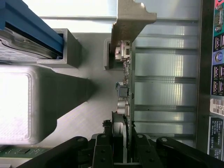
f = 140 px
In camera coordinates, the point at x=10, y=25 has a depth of 74 millimetres.
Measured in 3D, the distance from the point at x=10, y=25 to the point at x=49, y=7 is 142 millimetres.
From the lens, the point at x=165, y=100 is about 188 millimetres away.
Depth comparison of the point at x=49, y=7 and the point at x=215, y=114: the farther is the point at x=49, y=7.
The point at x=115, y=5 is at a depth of 187 millimetres.
